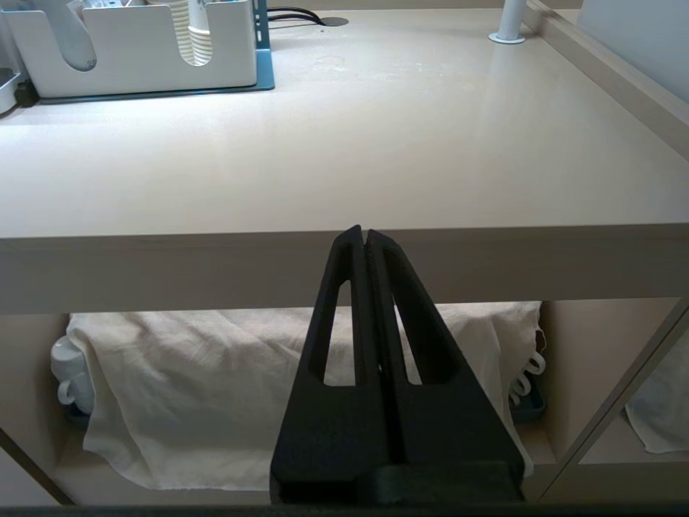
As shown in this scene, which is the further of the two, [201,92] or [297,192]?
[201,92]

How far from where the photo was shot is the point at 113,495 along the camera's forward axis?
76.3 centimetres

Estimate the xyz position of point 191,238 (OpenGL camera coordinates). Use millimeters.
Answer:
(-127, 16, -385)

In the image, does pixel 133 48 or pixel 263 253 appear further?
pixel 133 48

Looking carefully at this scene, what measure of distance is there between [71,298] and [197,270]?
0.13 m

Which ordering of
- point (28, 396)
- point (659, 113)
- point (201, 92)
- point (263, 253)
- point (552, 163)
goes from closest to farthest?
1. point (263, 253)
2. point (552, 163)
3. point (659, 113)
4. point (201, 92)
5. point (28, 396)

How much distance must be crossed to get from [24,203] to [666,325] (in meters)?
0.66

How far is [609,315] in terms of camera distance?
618 millimetres

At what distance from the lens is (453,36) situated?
0.79 m

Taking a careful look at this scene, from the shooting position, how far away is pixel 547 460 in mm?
765

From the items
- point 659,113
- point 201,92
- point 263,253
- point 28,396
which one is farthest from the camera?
point 28,396

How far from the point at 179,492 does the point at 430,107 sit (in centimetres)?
69.1

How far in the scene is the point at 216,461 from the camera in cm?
73.6

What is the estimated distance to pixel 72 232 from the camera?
380 millimetres

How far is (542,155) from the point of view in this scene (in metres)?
0.49

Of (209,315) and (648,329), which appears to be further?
(209,315)

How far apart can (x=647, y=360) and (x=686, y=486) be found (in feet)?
1.45

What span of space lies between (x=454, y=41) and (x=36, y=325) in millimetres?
781

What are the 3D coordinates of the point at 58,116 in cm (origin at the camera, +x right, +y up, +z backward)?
(-34.1, 16.9, -54.6)

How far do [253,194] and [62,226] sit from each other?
0.532ft

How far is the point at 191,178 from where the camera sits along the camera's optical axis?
44.6 cm

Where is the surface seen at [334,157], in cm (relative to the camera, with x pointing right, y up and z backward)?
(-1.1, 10.2, -47.9)

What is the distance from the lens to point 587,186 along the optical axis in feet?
1.47
